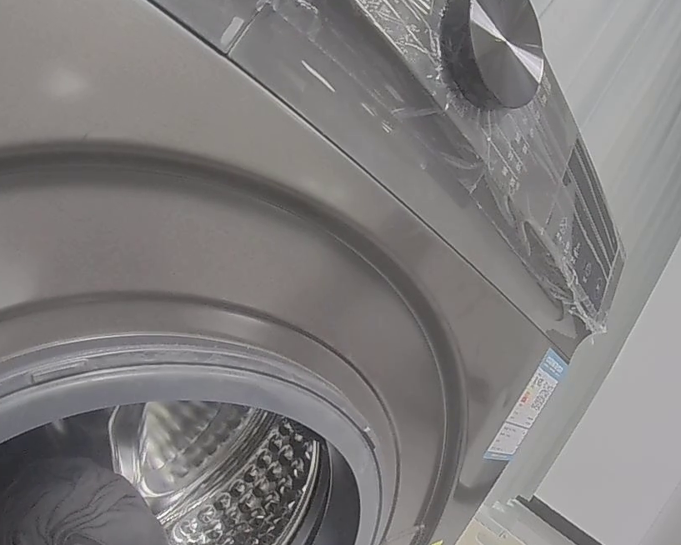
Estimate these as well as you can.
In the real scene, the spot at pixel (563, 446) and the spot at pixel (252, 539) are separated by 224.2 cm, point to point.
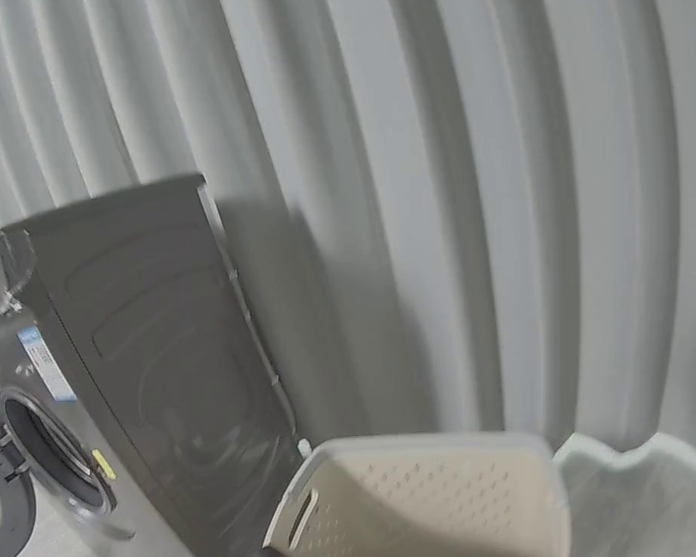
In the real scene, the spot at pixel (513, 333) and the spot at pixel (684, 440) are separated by 50.0 cm, point to point.
